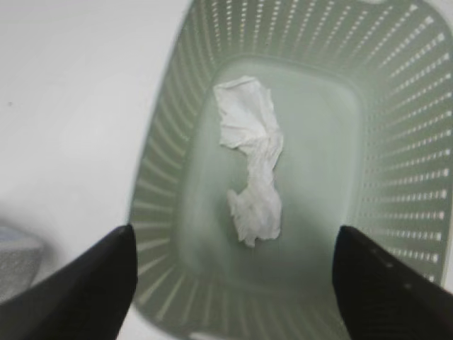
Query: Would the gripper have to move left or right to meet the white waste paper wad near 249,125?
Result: Right.
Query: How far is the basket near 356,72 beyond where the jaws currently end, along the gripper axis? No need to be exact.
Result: 7 in.
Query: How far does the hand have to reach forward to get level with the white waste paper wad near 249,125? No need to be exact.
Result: 6 in.
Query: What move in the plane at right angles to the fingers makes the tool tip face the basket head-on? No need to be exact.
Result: Right: 4 in / up: 2 in.
